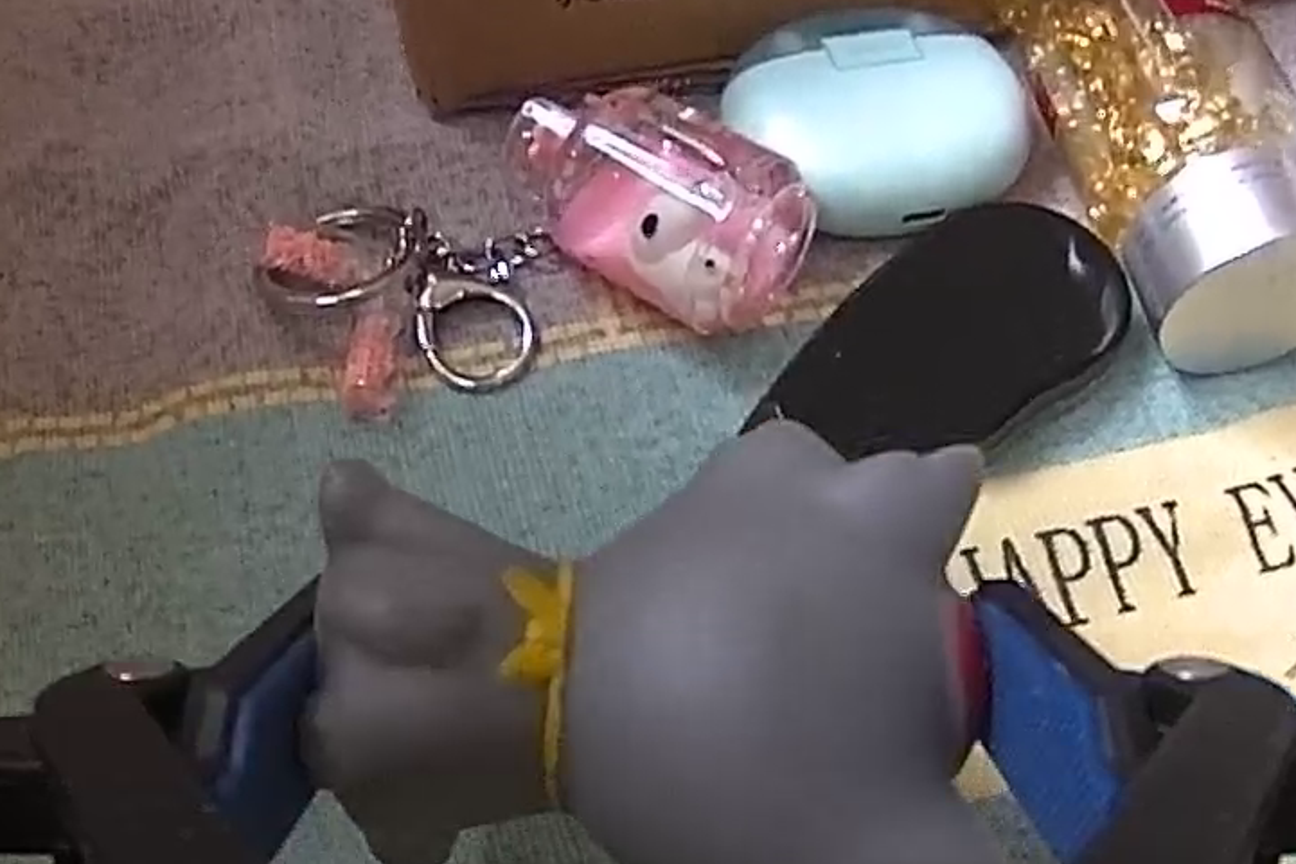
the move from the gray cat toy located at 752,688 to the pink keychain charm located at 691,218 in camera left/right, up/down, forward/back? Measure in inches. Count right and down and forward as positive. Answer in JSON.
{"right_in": -0.2, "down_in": -1.9, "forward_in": 3.9}

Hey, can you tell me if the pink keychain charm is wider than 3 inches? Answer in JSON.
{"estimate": false}

